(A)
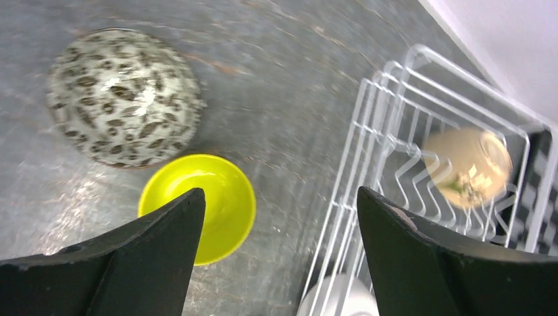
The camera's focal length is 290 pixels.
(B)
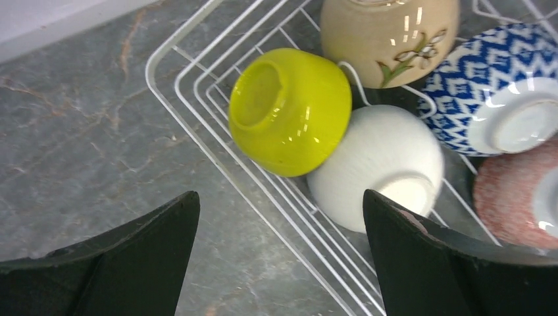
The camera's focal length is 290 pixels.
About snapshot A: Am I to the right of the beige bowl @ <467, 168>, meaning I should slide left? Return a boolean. False
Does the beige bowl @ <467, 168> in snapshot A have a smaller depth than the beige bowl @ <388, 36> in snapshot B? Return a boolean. False
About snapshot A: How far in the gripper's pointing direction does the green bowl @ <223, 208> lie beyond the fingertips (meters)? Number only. 0.086
